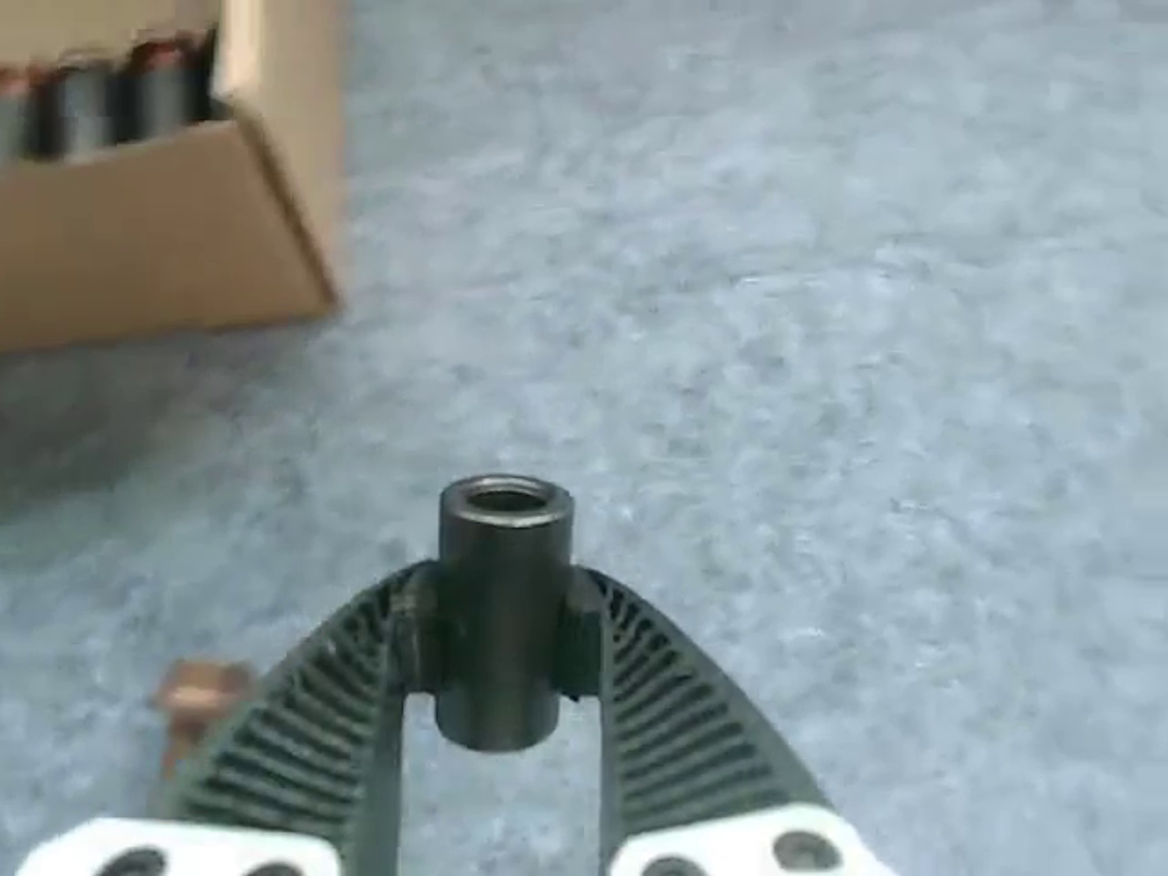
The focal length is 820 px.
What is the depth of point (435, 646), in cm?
11.3
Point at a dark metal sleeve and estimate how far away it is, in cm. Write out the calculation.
Location: (504, 528)
Endpoints: (497, 751), (507, 478)
Apparent size = √((507 - 497)² + (751 - 478)²) = 273 px
True size ≈ 3.8 cm
Depth = focal length × true size / apparent size = 820 × 3.8 / 273 = 11.4 cm
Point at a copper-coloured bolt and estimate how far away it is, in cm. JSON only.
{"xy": [196, 694], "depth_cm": 15.6}
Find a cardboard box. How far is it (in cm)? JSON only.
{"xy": [205, 227], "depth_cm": 15.5}
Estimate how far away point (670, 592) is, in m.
0.18
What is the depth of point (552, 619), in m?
0.11
